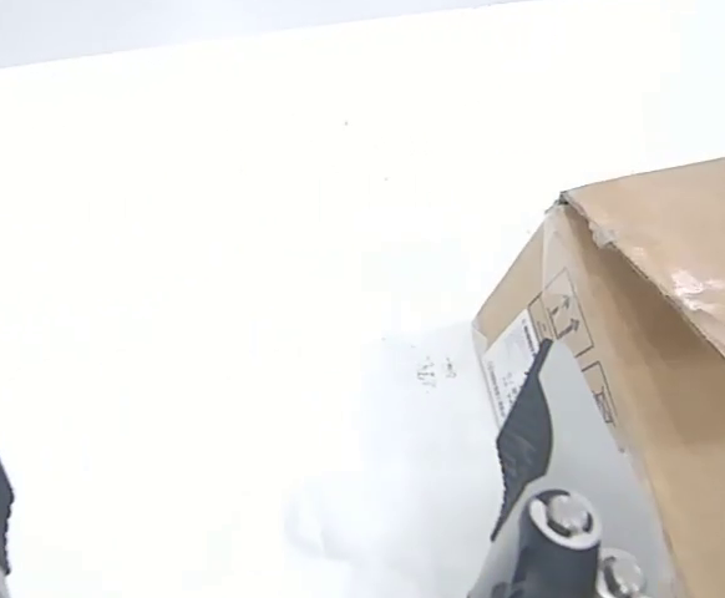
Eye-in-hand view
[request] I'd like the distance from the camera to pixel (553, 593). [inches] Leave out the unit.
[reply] 3.1
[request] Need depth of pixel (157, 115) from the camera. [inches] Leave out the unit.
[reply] 17.3
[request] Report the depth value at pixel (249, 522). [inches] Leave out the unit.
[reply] 13.8
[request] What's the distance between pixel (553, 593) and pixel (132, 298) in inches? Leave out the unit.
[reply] 14.3
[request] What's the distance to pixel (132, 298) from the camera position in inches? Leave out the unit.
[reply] 15.4
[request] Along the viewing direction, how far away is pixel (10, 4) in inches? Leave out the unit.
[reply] 47.9
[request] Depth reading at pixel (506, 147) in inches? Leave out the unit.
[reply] 17.4
